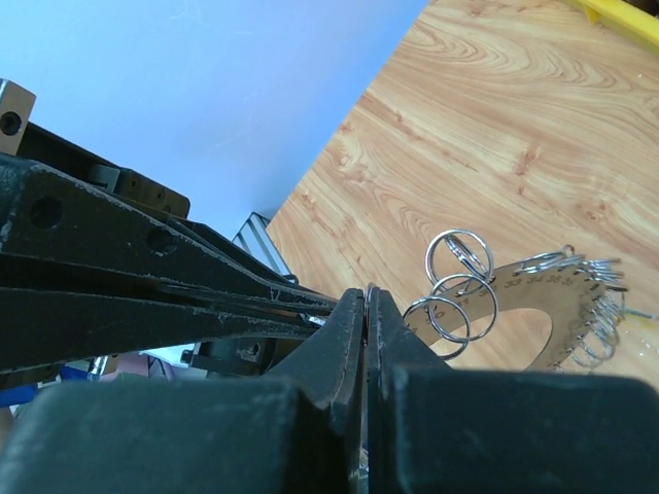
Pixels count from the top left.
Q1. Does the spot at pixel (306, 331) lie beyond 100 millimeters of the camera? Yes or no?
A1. Yes.

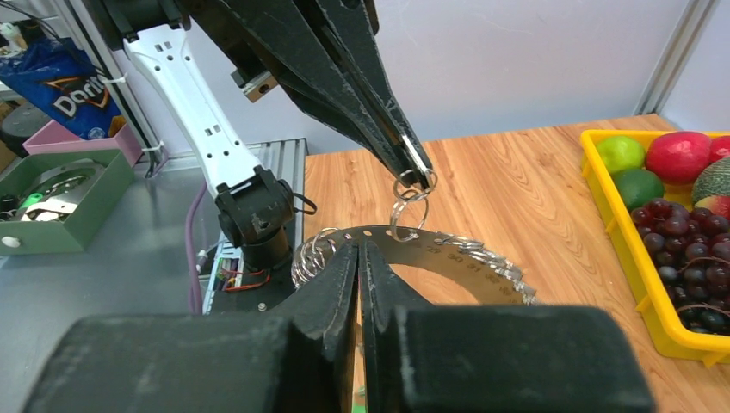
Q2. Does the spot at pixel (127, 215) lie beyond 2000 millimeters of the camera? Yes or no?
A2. No.

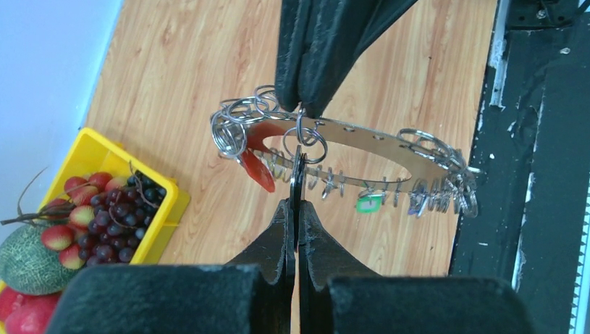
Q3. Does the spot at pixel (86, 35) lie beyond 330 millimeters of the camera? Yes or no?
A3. Yes.

